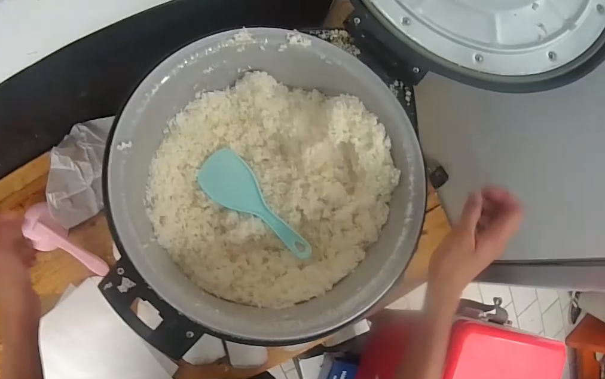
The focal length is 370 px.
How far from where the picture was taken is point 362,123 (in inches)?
17.74

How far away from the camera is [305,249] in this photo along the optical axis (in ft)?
1.643

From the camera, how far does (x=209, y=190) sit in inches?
19.79

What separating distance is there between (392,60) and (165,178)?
344mm

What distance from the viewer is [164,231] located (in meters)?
0.489

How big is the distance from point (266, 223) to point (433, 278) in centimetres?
23.7

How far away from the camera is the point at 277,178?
0.516 meters

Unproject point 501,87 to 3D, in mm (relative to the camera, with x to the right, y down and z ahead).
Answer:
(258, -134, 409)

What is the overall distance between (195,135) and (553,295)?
7.485ft

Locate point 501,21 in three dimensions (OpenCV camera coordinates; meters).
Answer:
(0.240, -0.199, 0.352)

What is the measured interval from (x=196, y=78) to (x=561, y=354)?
770 mm

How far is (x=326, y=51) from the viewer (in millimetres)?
437

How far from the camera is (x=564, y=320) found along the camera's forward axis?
5.642ft

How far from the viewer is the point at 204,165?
50.7 centimetres

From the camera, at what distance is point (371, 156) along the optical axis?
0.456 metres

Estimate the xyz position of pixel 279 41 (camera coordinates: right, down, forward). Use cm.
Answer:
(-2.2, -18.2, 42.6)
